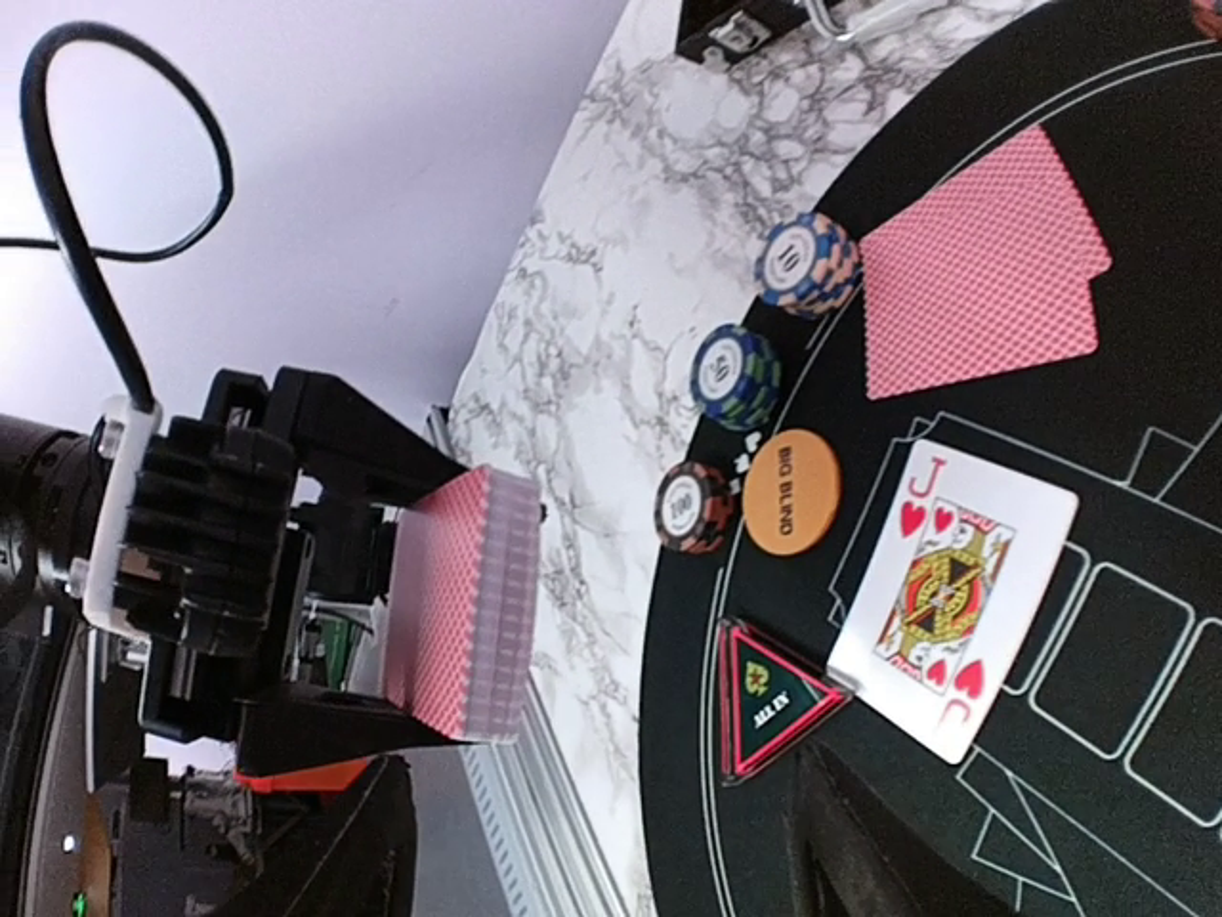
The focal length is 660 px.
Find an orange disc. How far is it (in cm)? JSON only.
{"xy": [791, 495], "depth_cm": 24.5}
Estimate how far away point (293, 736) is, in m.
0.14
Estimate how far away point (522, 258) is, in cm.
56.8
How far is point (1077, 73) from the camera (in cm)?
15.7
